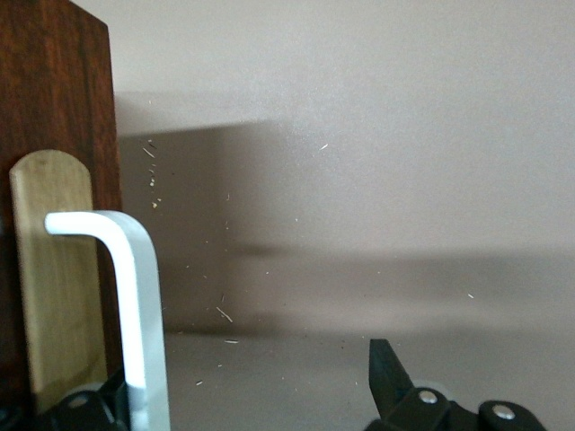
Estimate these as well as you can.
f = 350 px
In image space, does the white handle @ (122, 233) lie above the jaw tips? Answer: Yes.
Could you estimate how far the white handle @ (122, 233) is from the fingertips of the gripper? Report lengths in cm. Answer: Looks like 9.0 centimetres.
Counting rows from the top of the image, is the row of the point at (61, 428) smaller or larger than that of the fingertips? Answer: The row number is larger for the point at (61, 428).
